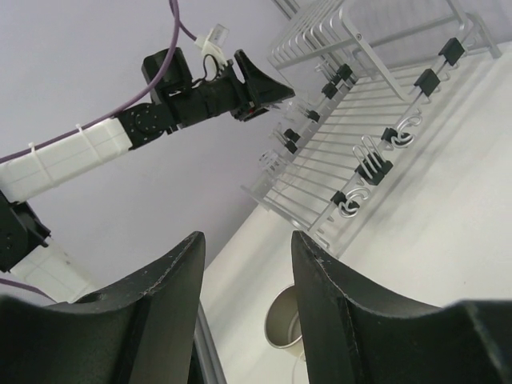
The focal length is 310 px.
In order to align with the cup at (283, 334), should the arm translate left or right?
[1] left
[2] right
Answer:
2
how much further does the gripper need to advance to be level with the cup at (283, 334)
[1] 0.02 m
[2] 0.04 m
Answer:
2
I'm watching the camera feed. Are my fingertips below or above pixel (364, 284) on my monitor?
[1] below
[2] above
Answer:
2
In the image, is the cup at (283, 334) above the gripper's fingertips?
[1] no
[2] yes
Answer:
1
